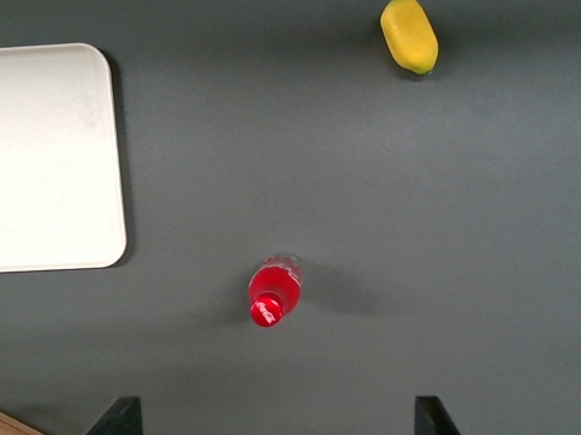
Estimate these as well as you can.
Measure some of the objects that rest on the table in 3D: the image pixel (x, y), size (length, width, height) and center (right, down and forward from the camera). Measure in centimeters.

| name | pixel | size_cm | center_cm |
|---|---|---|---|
| red bottle | [274, 288] | [4.6, 4.3, 18.8] | [-1.2, 6.4, 49.0] |

